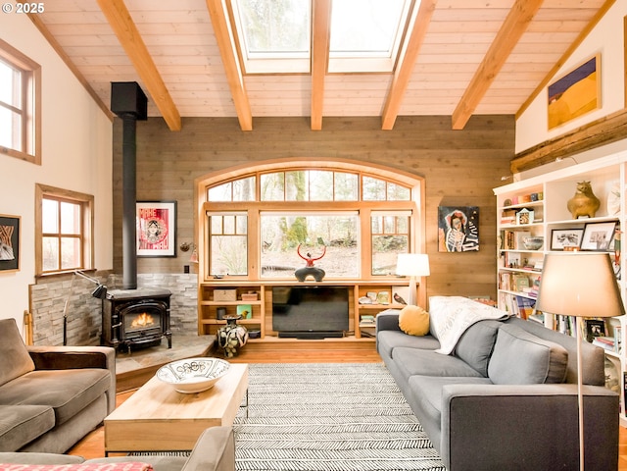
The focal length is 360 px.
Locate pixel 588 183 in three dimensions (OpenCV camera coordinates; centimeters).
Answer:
(251, -47, 328)

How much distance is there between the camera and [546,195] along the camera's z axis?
367 centimetres

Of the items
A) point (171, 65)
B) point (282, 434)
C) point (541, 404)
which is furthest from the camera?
point (171, 65)

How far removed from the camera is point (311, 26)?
361cm

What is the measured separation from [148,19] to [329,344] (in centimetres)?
421

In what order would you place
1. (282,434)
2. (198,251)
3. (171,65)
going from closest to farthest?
1. (282,434)
2. (171,65)
3. (198,251)

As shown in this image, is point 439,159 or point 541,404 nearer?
point 541,404

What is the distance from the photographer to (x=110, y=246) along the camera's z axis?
468 centimetres

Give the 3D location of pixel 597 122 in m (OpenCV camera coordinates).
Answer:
(2.66, -1.06, 3.37)

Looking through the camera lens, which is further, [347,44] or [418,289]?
[418,289]

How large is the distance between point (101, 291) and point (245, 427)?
199 centimetres

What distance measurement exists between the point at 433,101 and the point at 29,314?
495 cm

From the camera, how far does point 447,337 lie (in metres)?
3.21

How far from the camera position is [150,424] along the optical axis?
1998 millimetres

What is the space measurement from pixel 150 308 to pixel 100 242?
3.71 ft

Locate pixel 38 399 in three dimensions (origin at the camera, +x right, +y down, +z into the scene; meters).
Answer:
(-1.74, 1.04, 2.28)

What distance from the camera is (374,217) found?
5145 millimetres

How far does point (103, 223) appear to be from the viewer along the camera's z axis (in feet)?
14.9

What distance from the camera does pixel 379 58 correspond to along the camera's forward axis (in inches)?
161

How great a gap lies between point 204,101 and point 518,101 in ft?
13.0

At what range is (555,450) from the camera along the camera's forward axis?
1.96 m

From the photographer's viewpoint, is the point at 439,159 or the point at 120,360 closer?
the point at 120,360

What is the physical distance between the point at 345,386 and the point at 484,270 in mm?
2535
